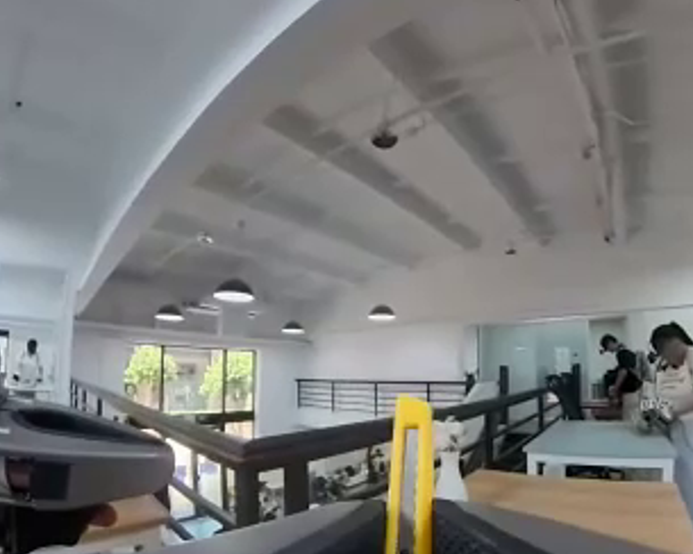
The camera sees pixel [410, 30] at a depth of 2.38 metres.
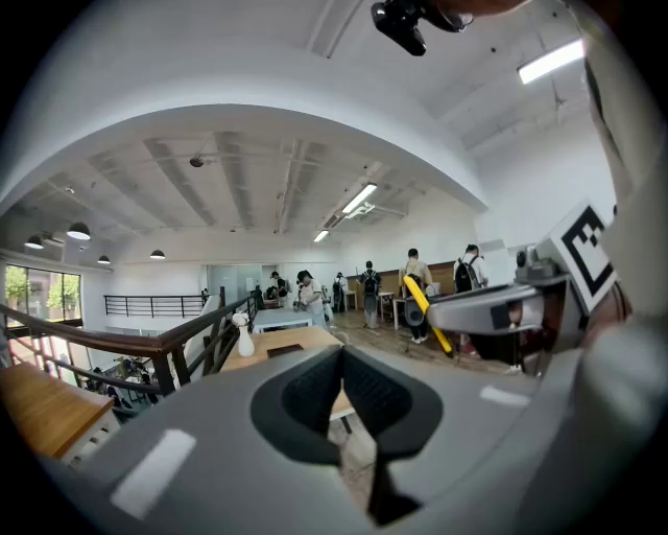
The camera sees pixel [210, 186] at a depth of 3.07 metres.
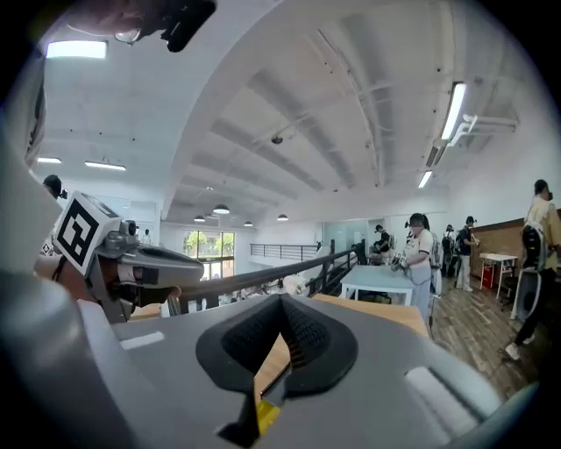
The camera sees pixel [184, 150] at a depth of 1.14 metres.
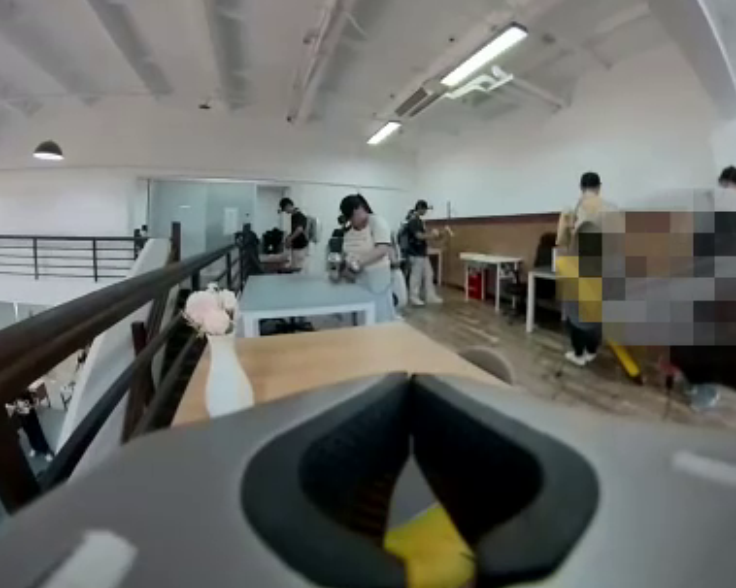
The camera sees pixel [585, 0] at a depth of 1.34 metres.
